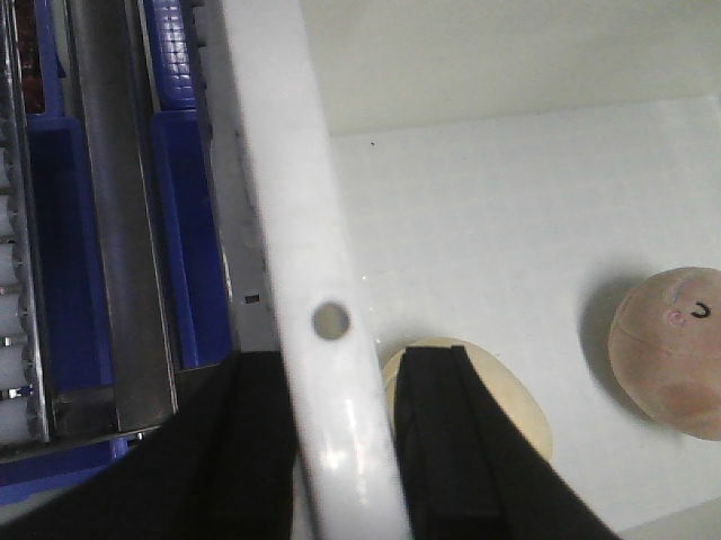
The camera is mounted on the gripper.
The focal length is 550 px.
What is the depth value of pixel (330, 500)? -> 7.8 cm.
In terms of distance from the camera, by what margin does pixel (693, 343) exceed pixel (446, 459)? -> 18.9 cm.
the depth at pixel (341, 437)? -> 8.0 cm.
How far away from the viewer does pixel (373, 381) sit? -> 8.2 cm.
